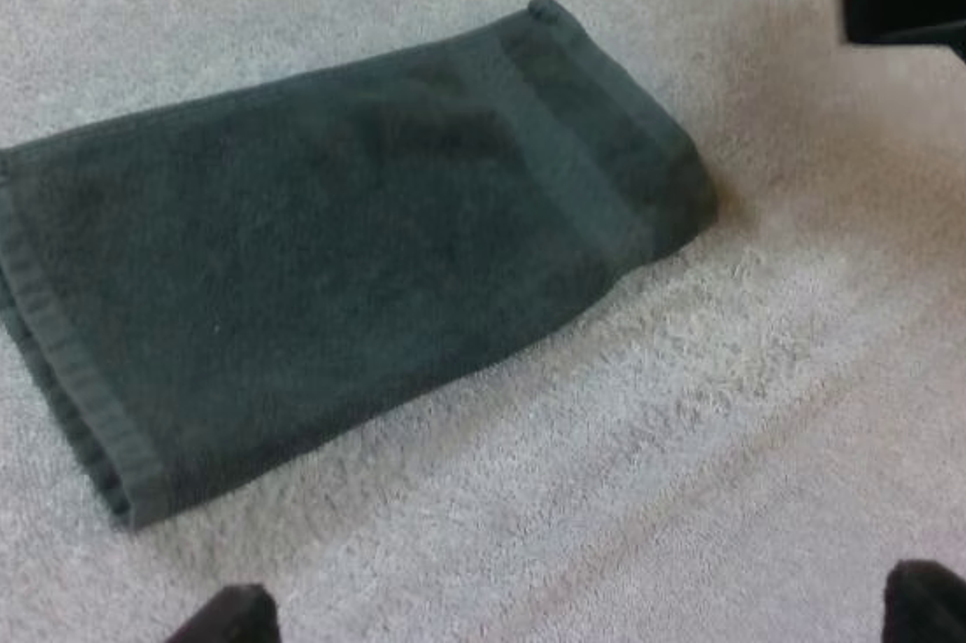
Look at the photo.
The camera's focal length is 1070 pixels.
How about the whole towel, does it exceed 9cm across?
yes
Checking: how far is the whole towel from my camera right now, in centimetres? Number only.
39.3
